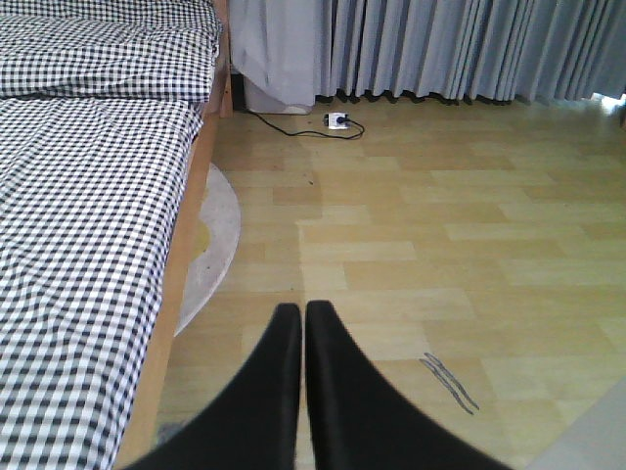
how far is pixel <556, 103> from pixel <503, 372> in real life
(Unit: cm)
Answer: The distance is about 205.3cm.
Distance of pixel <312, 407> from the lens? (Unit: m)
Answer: The camera is 0.101m from pixel <312, 407>.
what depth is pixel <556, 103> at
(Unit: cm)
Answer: Looks like 275.6cm.
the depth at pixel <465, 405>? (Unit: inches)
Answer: That's 45.3in.
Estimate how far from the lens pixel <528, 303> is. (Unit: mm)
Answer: It's about 1442mm away.
